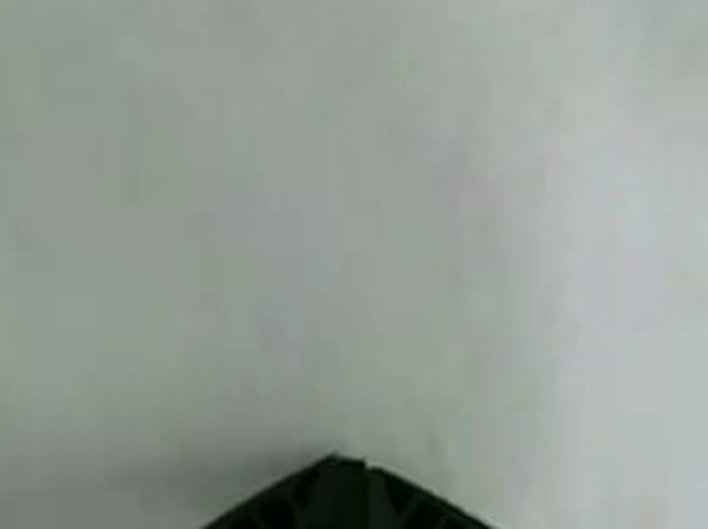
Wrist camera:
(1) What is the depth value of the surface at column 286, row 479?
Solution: 11.6 centimetres
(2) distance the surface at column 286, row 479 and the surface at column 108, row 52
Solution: 4.6 centimetres
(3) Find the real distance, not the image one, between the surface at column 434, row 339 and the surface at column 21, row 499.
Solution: 4.8 centimetres
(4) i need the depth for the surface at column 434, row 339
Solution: 11.5 centimetres
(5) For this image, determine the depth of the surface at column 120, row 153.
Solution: 11.7 centimetres
